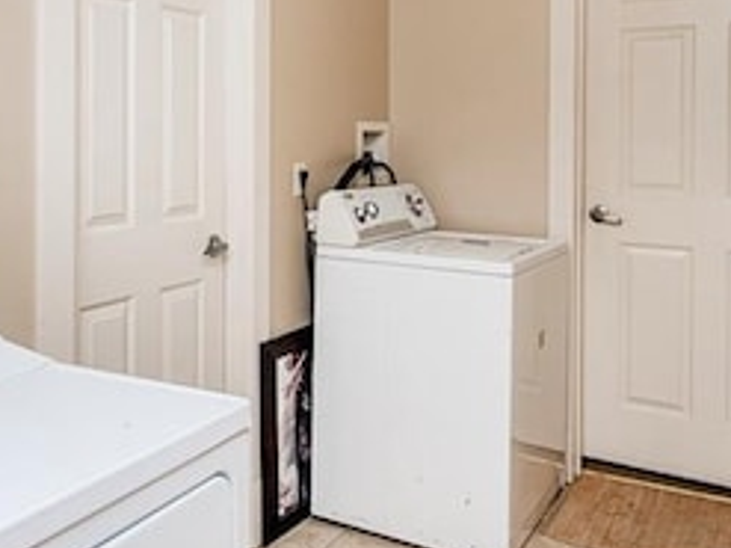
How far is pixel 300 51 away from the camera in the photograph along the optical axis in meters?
2.68

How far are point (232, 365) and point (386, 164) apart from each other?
1.09 m

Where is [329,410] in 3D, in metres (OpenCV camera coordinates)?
(-0.12, 0.41, 2.78)

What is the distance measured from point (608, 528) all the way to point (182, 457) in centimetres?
210

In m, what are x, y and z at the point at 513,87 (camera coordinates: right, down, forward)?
(0.52, -0.68, 3.13)

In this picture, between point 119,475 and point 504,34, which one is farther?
point 504,34

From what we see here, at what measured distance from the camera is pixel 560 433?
3.01 meters

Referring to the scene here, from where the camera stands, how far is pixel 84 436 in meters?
1.05

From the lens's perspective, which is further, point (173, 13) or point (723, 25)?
point (723, 25)

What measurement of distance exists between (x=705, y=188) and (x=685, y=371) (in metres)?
0.63

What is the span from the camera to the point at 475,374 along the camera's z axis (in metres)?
2.53

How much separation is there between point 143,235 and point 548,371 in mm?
1347

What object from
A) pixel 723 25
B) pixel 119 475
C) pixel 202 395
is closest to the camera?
pixel 119 475

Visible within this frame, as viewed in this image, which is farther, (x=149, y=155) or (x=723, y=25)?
(x=723, y=25)

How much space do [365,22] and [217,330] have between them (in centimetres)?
130

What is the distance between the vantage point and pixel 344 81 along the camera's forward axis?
2.98 m

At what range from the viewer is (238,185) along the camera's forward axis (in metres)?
2.48

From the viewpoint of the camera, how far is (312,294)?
2804 mm

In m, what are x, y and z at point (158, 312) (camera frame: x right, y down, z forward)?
(-0.54, 0.09, 2.25)

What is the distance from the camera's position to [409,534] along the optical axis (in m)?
2.71

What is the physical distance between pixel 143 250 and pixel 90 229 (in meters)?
0.19

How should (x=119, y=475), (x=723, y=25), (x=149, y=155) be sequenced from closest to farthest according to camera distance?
(x=119, y=475) → (x=149, y=155) → (x=723, y=25)

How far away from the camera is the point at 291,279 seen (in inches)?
107
